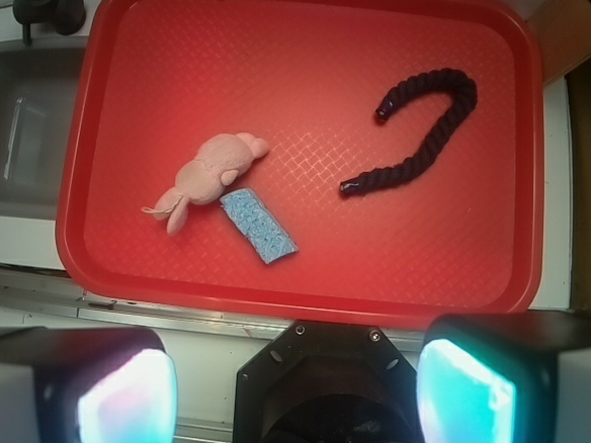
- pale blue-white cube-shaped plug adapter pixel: can't see any pale blue-white cube-shaped plug adapter
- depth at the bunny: 0.256 meters
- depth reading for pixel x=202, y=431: 0.276 meters
